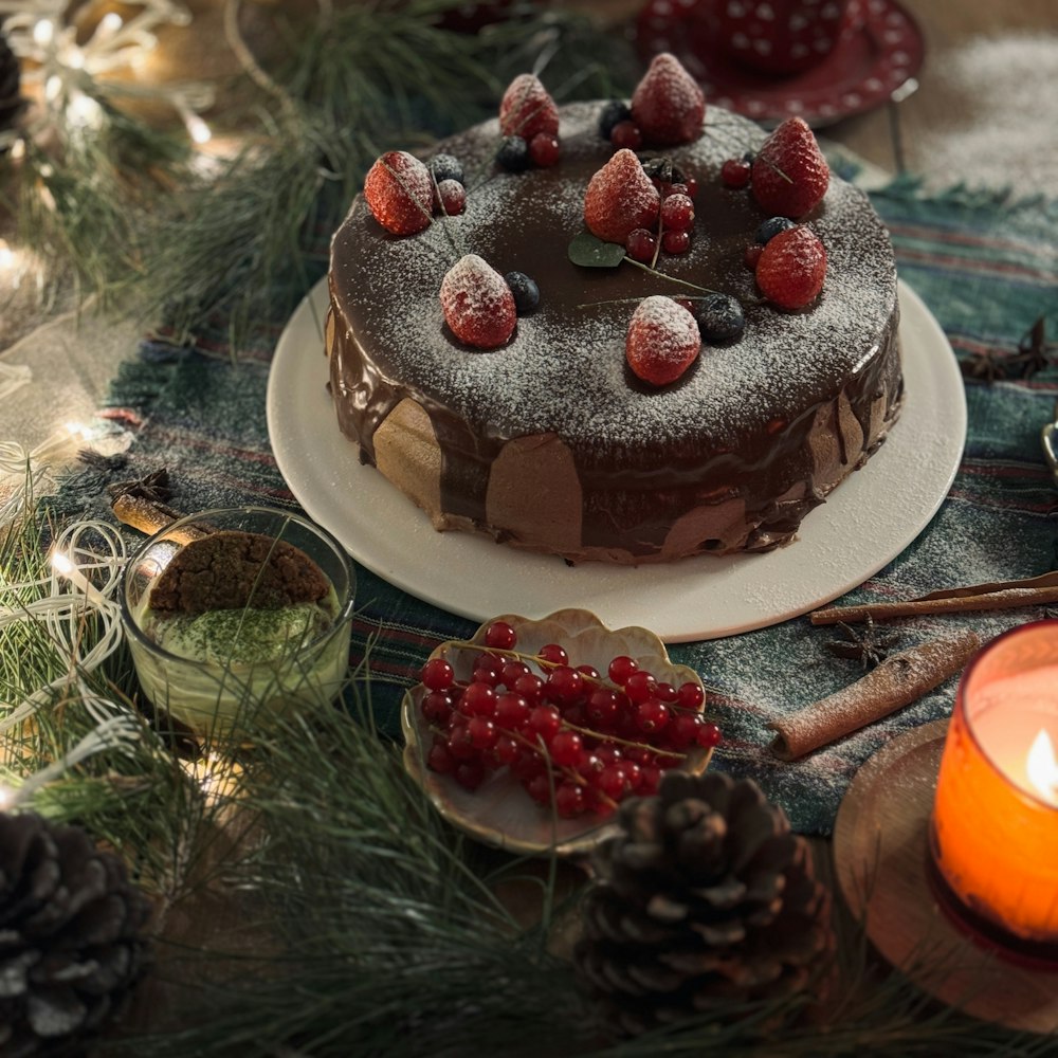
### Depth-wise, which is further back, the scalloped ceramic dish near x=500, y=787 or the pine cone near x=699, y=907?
The scalloped ceramic dish.

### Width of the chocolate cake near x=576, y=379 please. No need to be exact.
22 cm.

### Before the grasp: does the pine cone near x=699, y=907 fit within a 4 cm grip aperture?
No.

